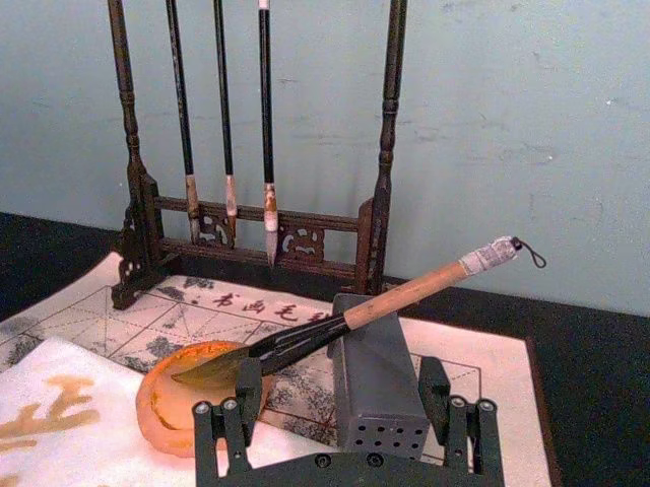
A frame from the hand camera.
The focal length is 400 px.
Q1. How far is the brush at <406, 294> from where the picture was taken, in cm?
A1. The depth is 24.2 centimeters.

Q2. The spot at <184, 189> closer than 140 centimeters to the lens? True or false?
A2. True

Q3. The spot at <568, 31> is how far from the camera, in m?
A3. Depth: 0.347 meters.

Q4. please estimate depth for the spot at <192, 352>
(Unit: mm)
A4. Approximately 322 millimeters.

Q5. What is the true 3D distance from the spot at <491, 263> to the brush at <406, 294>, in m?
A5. Looks like 0.052 meters.

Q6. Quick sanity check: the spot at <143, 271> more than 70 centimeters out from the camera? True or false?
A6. False

